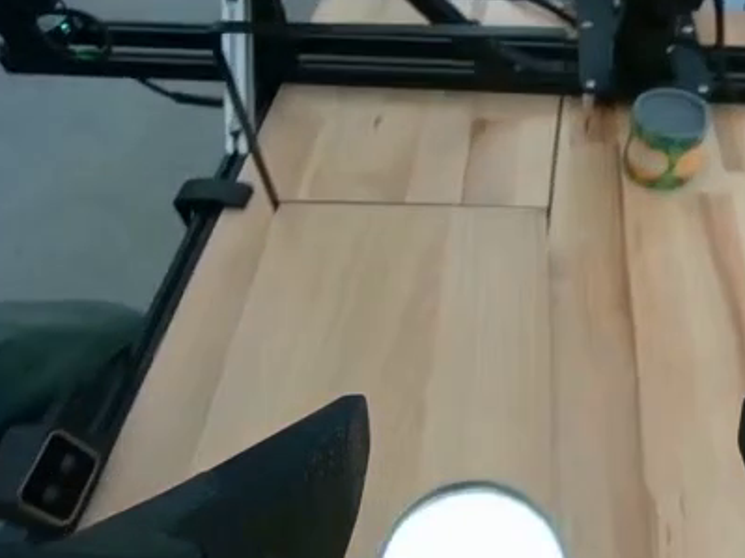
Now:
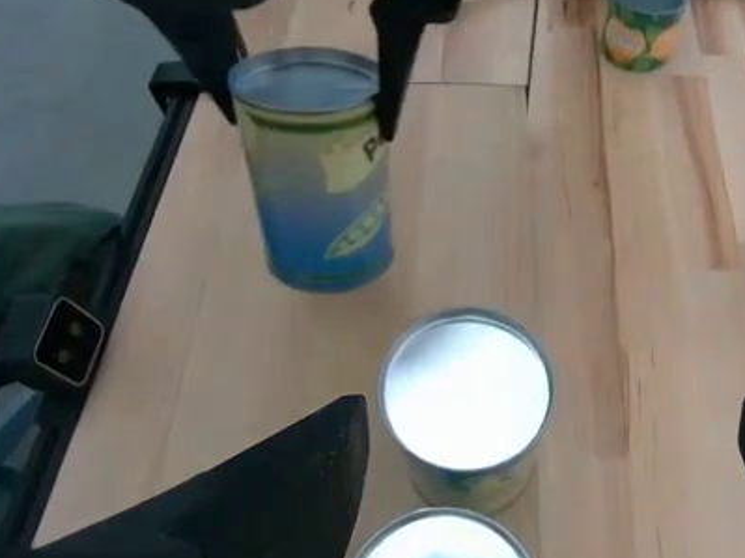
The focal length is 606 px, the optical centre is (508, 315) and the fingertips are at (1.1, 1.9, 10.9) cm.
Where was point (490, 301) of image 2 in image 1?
[504, 437]
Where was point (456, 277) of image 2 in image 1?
[469, 409]
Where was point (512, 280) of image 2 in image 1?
[531, 402]
